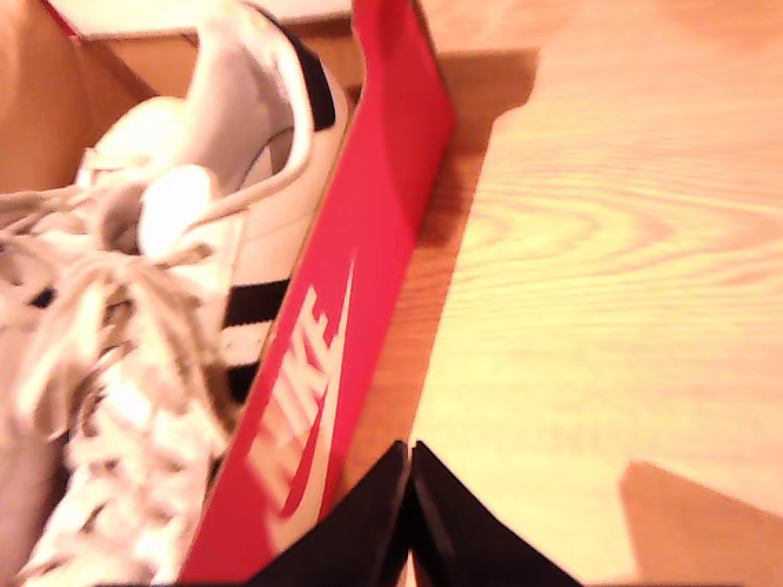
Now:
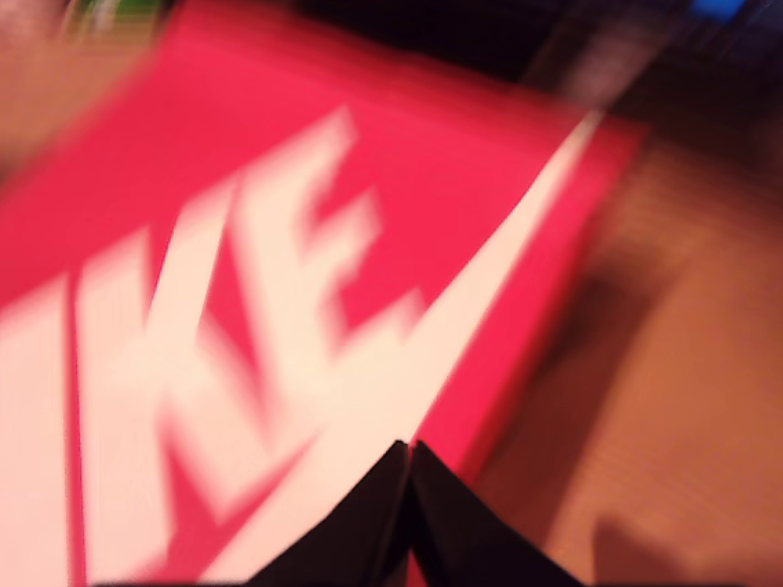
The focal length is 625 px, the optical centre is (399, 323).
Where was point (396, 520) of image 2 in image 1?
on the gripper
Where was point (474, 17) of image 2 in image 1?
out of view
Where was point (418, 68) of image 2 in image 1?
out of view
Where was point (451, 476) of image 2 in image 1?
on the gripper
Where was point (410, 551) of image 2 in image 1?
on the gripper
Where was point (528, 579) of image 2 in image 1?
on the gripper
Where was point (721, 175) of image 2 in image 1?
out of view
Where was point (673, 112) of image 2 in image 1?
out of view
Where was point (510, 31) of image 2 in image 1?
out of view
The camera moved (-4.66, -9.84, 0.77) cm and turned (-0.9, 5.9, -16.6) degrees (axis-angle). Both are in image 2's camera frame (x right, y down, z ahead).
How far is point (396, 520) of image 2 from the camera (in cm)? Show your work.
In image 1: it moves with the camera, so can't triangulate
Depth ≈ 10.1 cm
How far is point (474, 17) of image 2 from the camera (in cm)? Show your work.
In image 1: out of view, so can't triangulate
Depth ≈ 42.8 cm
